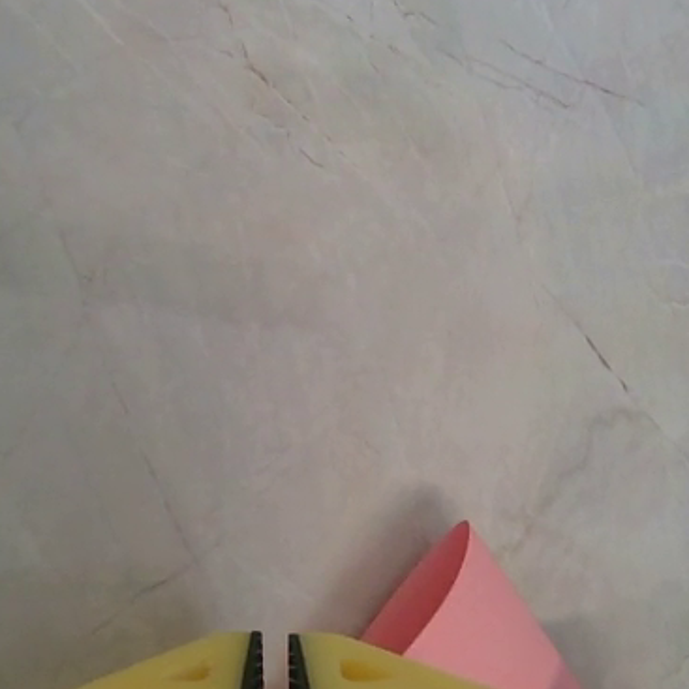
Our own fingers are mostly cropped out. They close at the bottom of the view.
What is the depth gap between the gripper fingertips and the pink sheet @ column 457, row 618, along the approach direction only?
1.8 cm
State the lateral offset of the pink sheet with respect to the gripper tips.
2.8 cm to the right
